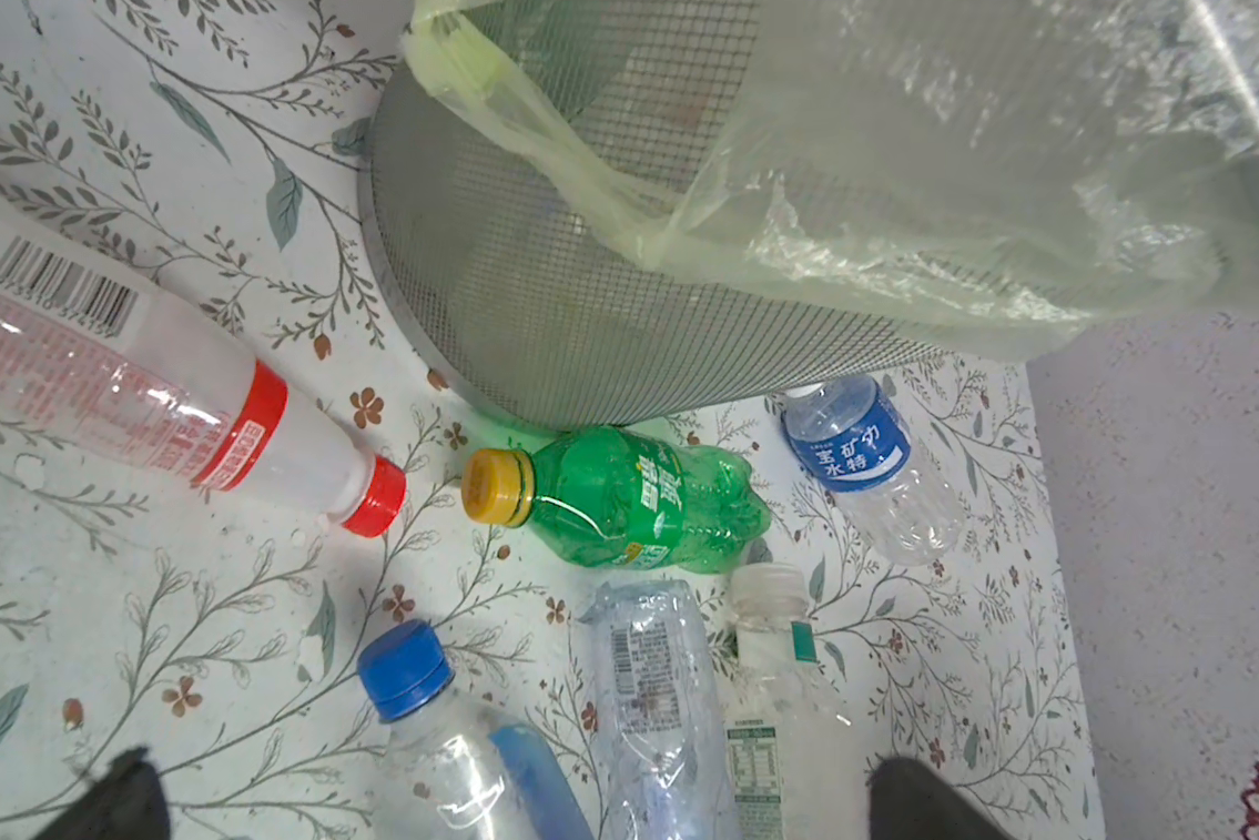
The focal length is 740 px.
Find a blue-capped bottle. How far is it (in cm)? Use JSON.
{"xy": [845, 431], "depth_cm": 45.2}
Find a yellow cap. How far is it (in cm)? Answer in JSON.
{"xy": [497, 473], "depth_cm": 30.7}
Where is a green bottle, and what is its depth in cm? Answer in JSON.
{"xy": [630, 501], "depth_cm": 32.6}
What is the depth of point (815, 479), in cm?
49.4
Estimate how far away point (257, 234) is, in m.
0.313
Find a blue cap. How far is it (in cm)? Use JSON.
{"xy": [402, 663], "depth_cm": 26.1}
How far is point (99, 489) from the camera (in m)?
0.258
